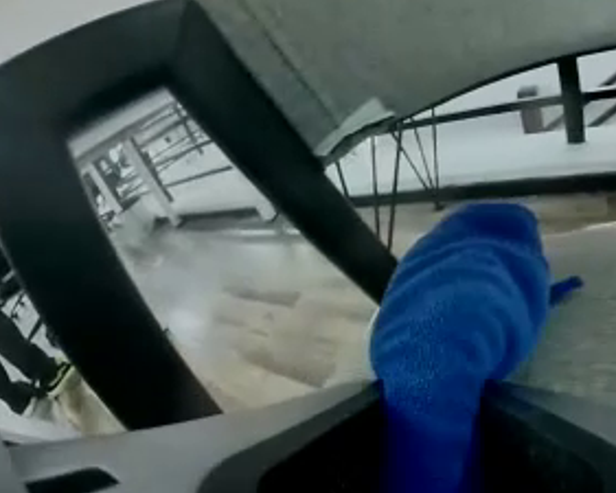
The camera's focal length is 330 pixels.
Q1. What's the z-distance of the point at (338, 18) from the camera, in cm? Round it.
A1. 16 centimeters

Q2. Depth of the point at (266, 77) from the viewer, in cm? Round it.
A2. 16 centimeters

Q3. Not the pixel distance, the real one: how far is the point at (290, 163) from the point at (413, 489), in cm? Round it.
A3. 15 centimeters

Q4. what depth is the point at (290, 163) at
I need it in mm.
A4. 176 millimeters

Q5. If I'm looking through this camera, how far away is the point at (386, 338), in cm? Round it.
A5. 11 centimeters

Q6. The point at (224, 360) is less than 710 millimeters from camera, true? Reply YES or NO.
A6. NO

